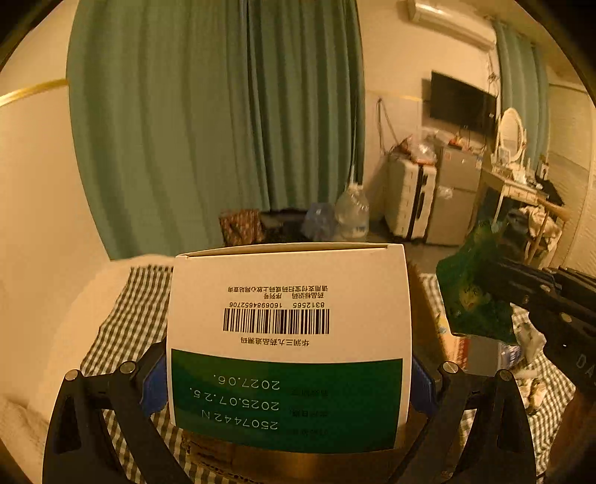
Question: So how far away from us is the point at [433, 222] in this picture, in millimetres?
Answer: 1433 millimetres

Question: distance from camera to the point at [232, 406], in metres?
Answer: 0.068 metres

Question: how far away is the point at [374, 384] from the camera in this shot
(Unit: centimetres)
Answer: 6.3 centimetres

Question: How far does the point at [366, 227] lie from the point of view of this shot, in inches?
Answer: 58.0 inches

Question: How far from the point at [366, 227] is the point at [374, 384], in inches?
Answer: 59.5 inches

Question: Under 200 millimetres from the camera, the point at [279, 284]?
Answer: yes

